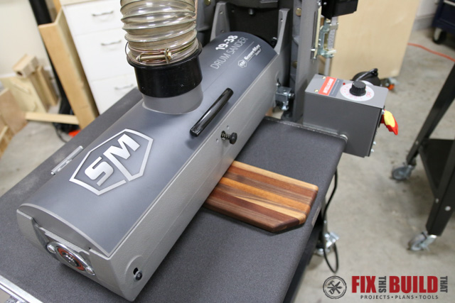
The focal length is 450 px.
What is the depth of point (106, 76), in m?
1.65
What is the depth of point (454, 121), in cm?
173.4
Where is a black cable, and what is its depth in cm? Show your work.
Location: (325, 223)
Opposite edges: (331, 271), (335, 170)
Size in pixels = sqrt((335 - 331)^2 + (271 - 170)^2) = 101 px
Physical size ≈ 24.7 cm
Distance = focal length * physical size / size in pixels = 450 * 24.7 / 101 = 110.0 cm
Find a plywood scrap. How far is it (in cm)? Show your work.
Location: (70, 69)
Opposite edges: (52, 23), (88, 123)
Size in pixels = sqrt((88 - 52)^2 + (123 - 23)^2) = 106 px
Physical size ≈ 37.8 cm
Distance = focal length * physical size / size in pixels = 450 * 37.8 / 106 = 160.5 cm
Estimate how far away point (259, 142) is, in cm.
95.0
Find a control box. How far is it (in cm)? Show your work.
Location: (345, 110)
Opposite edges: (306, 87), (377, 129)
Size in pixels = sqrt((377 - 306)^2 + (129 - 87)^2) = 82 px
Physical size ≈ 16.5 cm
Distance = focal length * physical size / size in pixels = 450 * 16.5 / 82 = 90.5 cm
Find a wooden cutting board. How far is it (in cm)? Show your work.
Location: (261, 198)
Opposite edges: (213, 189), (310, 205)
Size in pixels = sqrt((310 - 213)^2 + (205 - 189)^2) = 98 px
Physical size ≈ 17.9 cm
Distance = focal length * physical size / size in pixels = 450 * 17.9 / 98 = 82.2 cm
